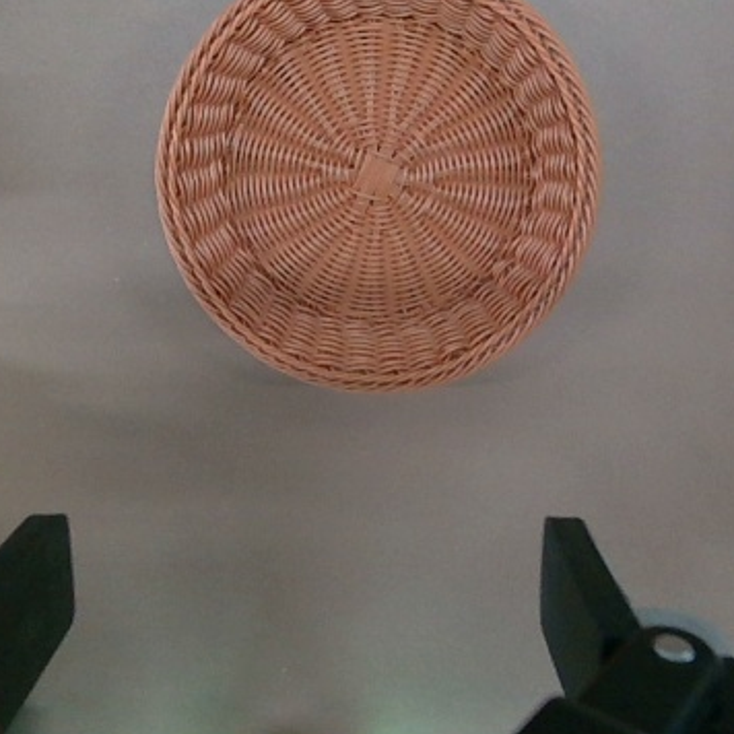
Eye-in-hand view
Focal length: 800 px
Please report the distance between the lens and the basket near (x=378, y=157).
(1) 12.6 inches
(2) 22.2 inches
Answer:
2
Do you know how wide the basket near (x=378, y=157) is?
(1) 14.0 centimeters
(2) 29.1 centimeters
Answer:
2
